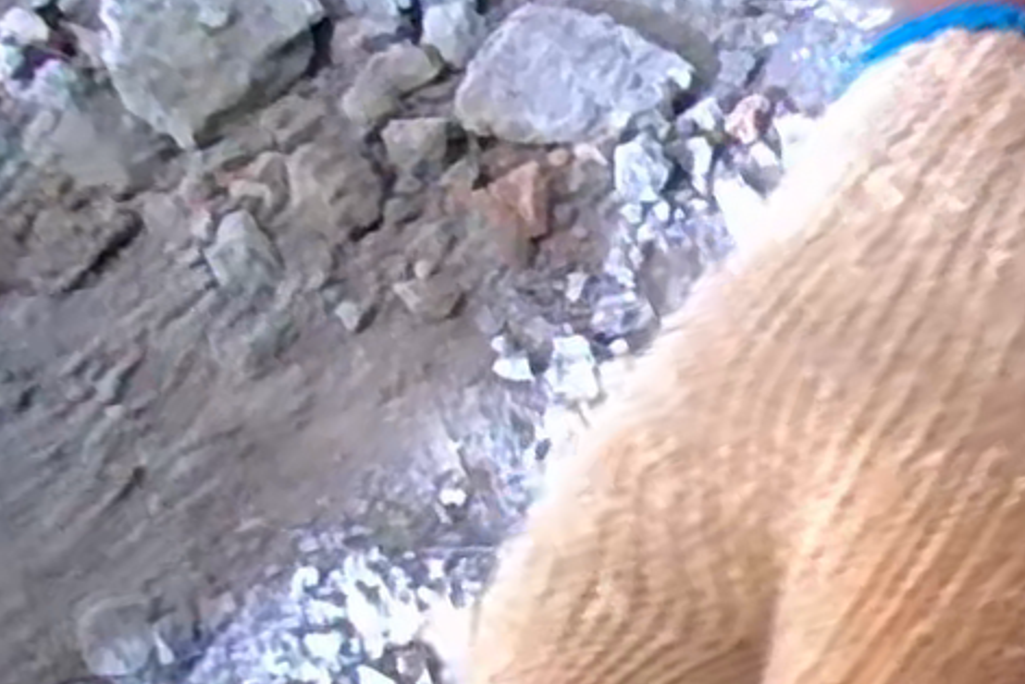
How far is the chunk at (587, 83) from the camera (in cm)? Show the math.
Opposite edges: (471, 59), (673, 106)
Physical size: about 9.6 cm
Size in the image = sqrt((673 - 471)^2 + (106 - 59)^2) = 207 px
Focal length: about 1480 px
Distance = focal length * physical size / size in the image = 1480 * 9.6 / 207 = 68.6 cm
